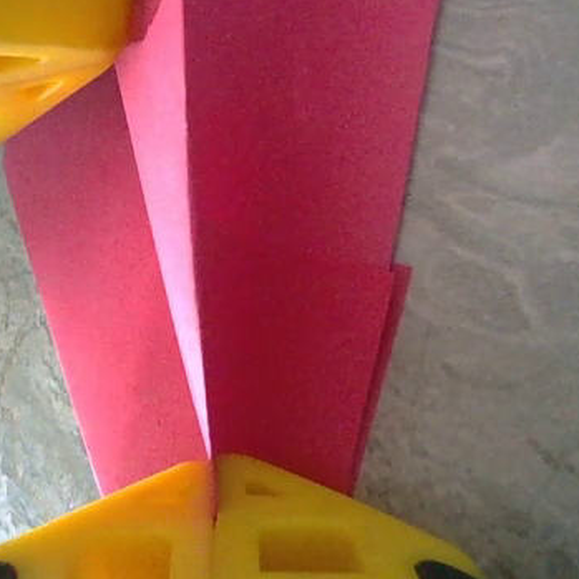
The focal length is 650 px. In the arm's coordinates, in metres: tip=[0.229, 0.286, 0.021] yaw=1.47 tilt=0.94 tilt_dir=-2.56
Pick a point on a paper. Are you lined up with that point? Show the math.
Paper: pixel (297, 148)
Where the gripper would land if lowered vertically: (244, 488)
Offset right in the image ≈ 0.018 m
Offset up in the image ≈ 0.047 m
Image right, in the arm's axes = (cos(yaw), sin(yaw)) = (cos(1.47), sin(1.47)) = (0.101, 0.995)
Image up, in the arm's axes = (-sin(yaw), cos(yaw)) = (-0.995, 0.101)
Move = offset right × image right + offset up × image up = 0.018 × (0.101, 0.995) + 0.047 × (-0.995, 0.101) = (-0.045, 0.023) m
Target = tip + move = (0.229, 0.286) + (-0.045, 0.023) = (0.184, 0.309) m
Length of the move = √((-0.045)² + 0.023²) = 0.051 m
Lined up (within 0.02 m)? 0.051 ≥ 0.02, so no
